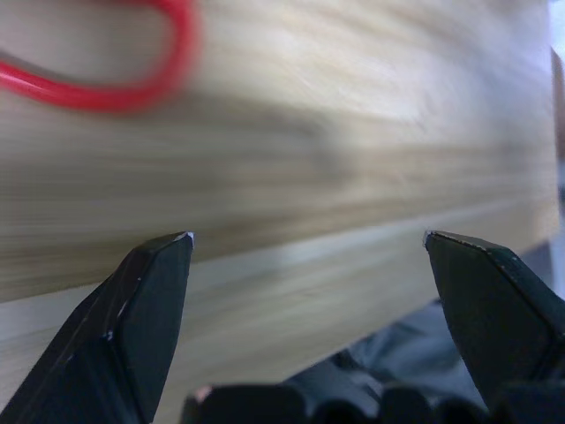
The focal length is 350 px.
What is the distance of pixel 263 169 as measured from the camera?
0.139 meters

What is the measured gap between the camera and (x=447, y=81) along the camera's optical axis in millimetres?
237

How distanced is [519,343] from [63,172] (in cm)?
11.5

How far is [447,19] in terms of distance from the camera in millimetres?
238

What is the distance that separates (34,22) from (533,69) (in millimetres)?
438

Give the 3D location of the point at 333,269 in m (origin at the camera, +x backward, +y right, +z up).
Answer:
(-0.164, 0.024, -0.025)

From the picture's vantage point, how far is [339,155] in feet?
0.549

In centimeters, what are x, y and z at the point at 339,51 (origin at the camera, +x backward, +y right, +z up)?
(-16.8, 2.8, 8.0)

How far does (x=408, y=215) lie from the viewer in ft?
0.672

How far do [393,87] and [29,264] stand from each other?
18.7cm

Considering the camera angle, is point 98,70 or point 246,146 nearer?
point 98,70

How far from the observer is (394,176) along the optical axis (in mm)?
196

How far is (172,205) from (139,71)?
0.043 m

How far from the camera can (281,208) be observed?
0.145m

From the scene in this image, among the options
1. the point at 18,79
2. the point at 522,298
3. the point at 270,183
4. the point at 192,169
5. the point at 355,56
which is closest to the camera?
the point at 522,298

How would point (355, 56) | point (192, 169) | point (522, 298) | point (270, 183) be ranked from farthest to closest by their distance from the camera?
point (355, 56) → point (270, 183) → point (192, 169) → point (522, 298)

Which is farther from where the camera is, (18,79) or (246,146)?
(246,146)

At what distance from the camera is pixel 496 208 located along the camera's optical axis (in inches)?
11.52

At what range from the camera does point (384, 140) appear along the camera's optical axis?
0.190 m

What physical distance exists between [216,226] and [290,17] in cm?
9.6

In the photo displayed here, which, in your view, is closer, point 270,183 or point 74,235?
point 74,235

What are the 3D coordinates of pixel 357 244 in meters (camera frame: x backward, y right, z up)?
(-0.175, 0.037, -0.014)

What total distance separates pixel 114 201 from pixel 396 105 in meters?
0.161
